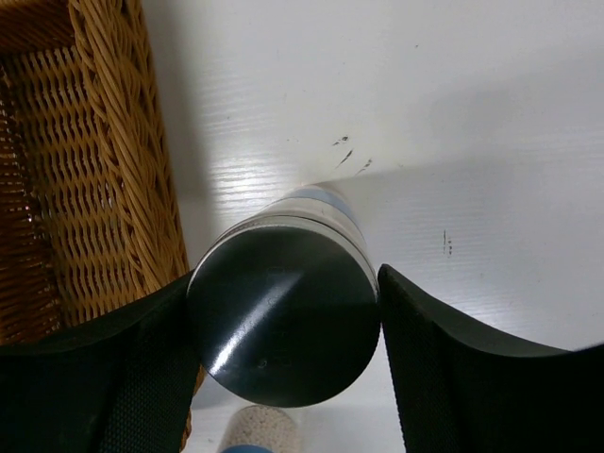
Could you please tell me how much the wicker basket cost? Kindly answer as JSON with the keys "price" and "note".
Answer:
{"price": null, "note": "The price of the basket can't be told from the photo."}
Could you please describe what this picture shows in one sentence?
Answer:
A black gripper is around a container with a shiny dark round top, seen from above on a white surface, with a brown wicker basket on the left and part of another object with a blue end at the bottom.
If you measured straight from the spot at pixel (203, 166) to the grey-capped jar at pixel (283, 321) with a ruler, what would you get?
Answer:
about 17.1 centimeters
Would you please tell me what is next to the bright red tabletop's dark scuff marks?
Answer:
The surface with the dark scuff marks is actually white, not bright red.
